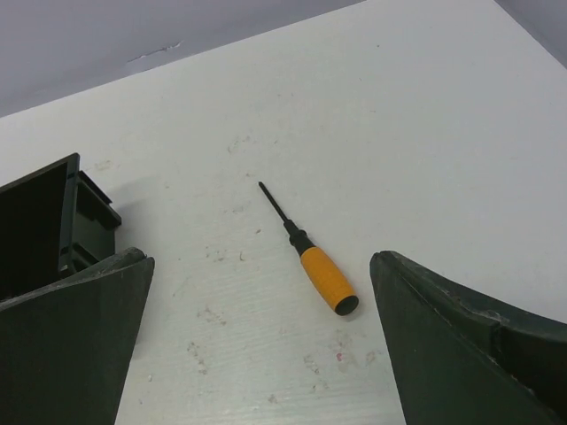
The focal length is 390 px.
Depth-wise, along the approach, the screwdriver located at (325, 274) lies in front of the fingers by 5.9 cm.
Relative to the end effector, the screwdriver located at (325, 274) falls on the right.
